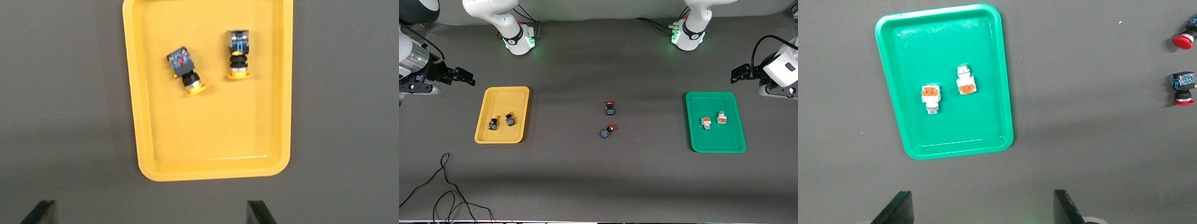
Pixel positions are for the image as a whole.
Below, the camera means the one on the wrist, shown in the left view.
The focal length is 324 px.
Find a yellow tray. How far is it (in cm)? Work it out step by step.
Position in the image: (231, 132)
Edge pixels: (129, 85), (291, 74)
Apparent span = sqrt((291 - 129)^2 + (85 - 74)^2) = 162 px
Real span ≈ 26.7 cm
Distance = focal length * real span / apparent span = 324 * 26.7 / 162 = 53.4 cm
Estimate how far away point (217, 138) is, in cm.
58.0
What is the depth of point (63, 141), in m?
0.59
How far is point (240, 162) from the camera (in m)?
0.58
